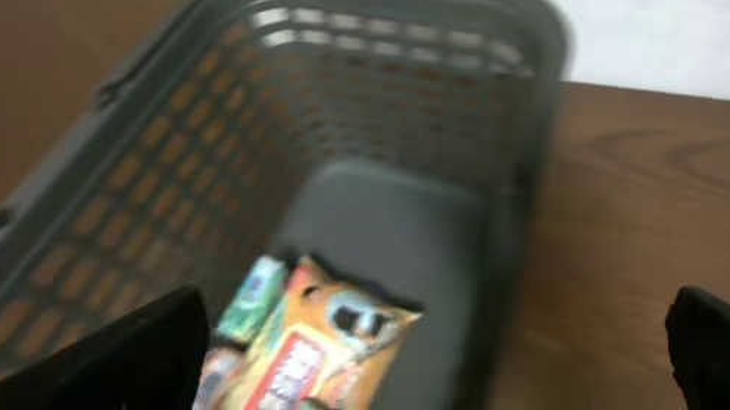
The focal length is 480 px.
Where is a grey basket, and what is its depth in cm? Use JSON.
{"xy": [320, 118], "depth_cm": 51.3}
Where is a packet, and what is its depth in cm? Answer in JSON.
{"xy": [323, 350], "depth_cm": 40.8}
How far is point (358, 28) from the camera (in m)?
0.405
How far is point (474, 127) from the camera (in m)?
0.449
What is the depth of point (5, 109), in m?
0.404
